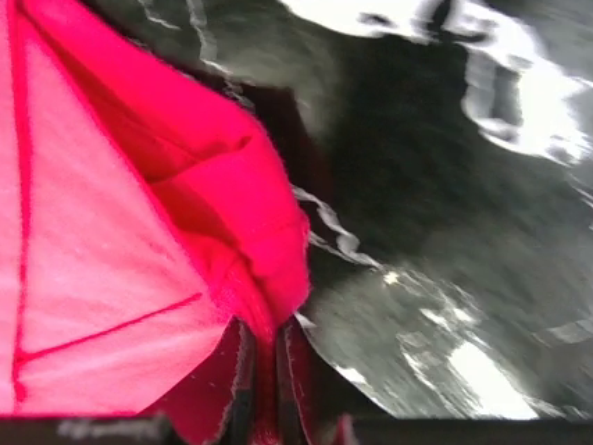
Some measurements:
> Point (495, 327) is how far from the camera?
approx. 143 mm
> What is the direct line distance between point (546, 67) and point (278, 188)?
approx. 59 mm
> Point (278, 188) nearer to the lens than point (488, 435)? Return a boolean.
false
> Which sits closer to the camera, point (35, 346) or point (307, 111), in this frame?
point (307, 111)
> Could you estimate how far point (302, 433) is from the camera?
approx. 72 mm
